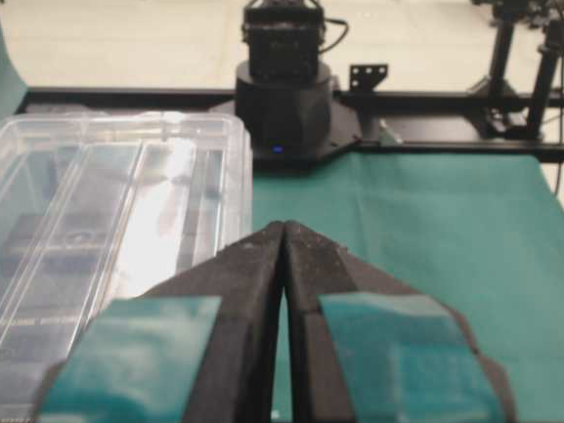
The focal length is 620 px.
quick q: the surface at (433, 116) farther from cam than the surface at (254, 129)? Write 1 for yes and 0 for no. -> 1
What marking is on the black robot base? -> a small blue light
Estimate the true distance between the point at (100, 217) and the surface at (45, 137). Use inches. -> 5.2
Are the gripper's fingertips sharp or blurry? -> blurry
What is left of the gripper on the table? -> a clear plastic container
